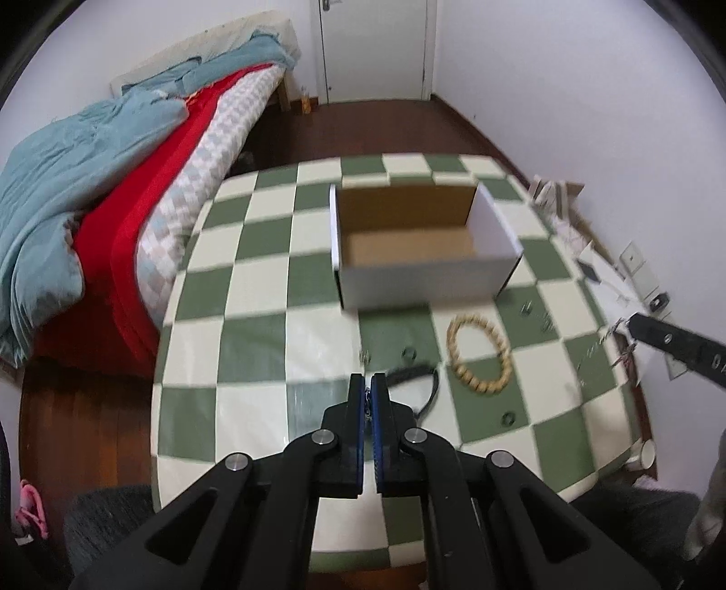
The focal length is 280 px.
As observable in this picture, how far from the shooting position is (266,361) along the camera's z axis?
261 millimetres

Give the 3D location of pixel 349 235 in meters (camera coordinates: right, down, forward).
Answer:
(-0.020, -0.091, 0.344)

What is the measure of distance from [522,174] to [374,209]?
122.0 centimetres

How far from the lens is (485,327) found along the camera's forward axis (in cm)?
27.4

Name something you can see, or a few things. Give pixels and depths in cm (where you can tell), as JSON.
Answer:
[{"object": "small dark ring", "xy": [409, 352]}, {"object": "open cardboard box", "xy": [427, 282], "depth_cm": 25.7}, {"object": "beaded bracelet", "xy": [479, 354]}]

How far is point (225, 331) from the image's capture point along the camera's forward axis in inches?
10.99

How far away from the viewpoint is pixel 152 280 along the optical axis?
337 millimetres

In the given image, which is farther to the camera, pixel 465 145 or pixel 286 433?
pixel 465 145

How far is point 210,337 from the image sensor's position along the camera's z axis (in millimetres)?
275

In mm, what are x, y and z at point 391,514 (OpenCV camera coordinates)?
(22, 173, 186)

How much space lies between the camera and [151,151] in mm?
476

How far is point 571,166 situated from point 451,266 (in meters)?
1.030

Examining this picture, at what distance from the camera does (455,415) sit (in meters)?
0.231

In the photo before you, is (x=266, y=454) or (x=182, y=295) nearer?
(x=266, y=454)

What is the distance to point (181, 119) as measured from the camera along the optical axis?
0.571 m

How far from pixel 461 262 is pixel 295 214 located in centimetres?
24.9

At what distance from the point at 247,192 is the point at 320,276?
0.239 meters

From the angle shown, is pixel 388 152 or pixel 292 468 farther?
pixel 388 152
